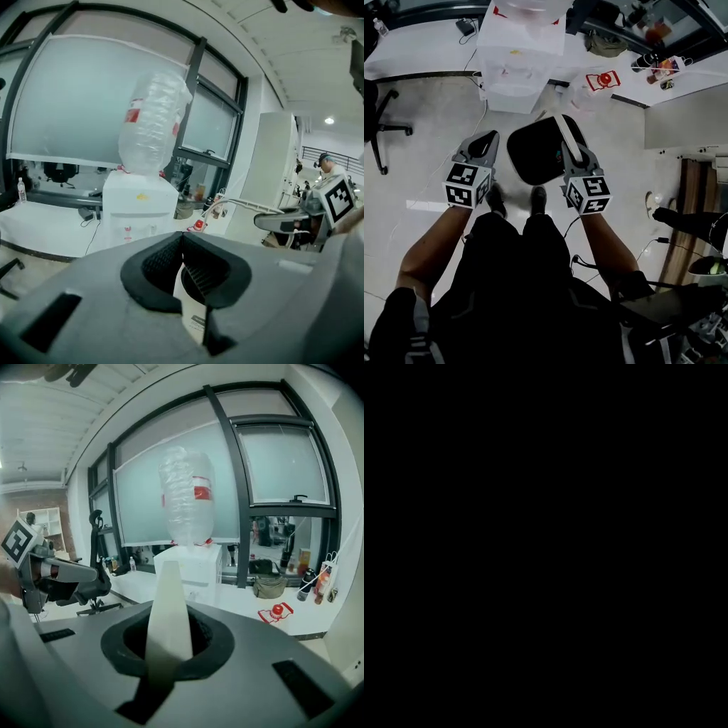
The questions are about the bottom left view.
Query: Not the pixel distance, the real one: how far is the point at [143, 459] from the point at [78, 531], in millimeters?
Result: I'd say 2000 millimeters.
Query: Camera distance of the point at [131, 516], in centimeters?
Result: It's about 139.3 centimeters away.
